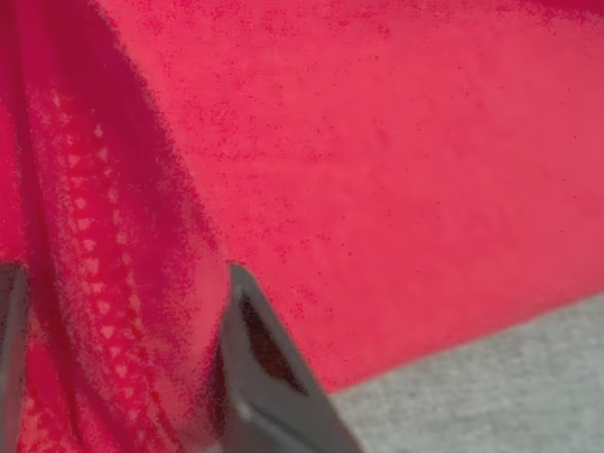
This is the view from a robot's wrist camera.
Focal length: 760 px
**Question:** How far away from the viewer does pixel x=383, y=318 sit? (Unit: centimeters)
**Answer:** 12.6 centimeters.

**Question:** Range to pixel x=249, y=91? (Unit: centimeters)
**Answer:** 12.6 centimeters.

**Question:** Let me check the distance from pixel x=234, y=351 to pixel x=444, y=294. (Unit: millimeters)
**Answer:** 56 millimeters.

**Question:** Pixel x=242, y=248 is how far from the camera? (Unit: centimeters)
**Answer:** 11.5 centimeters.

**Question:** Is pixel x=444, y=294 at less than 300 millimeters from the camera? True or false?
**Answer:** True.

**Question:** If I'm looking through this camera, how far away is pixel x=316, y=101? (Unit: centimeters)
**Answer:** 13.3 centimeters.

